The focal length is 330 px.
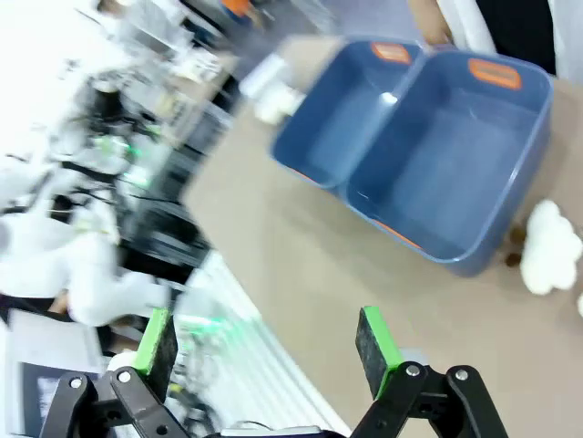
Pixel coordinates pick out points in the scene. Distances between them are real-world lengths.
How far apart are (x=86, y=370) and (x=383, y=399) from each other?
1224mm

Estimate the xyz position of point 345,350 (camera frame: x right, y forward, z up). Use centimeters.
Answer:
(7.6, 44.3, -17.8)

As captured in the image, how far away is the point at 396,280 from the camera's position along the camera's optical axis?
43.4cm

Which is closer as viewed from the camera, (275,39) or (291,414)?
(291,414)

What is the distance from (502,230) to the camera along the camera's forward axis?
331 mm

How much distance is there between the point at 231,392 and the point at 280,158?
58.2 cm

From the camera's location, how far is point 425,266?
1.348ft

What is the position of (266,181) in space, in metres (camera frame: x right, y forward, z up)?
(-0.056, 0.713, 0.097)

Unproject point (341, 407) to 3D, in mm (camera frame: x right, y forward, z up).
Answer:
(68, 409, -253)

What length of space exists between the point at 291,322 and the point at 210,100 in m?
1.460

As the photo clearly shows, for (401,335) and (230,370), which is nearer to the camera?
(401,335)

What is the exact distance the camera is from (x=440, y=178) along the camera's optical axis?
435mm

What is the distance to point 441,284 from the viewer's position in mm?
388

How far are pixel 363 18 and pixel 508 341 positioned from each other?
8.435 feet

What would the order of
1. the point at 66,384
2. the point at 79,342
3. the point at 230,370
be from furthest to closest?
the point at 79,342 > the point at 230,370 > the point at 66,384

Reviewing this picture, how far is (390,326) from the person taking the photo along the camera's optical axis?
0.413m

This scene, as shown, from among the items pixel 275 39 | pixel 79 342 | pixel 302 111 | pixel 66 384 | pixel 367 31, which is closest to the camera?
pixel 66 384

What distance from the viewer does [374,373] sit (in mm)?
109

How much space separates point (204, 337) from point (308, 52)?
0.836 meters

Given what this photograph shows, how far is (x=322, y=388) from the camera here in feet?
1.447

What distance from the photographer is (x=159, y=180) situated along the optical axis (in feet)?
5.700

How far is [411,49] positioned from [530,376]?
1.619 feet

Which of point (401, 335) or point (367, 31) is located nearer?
point (401, 335)
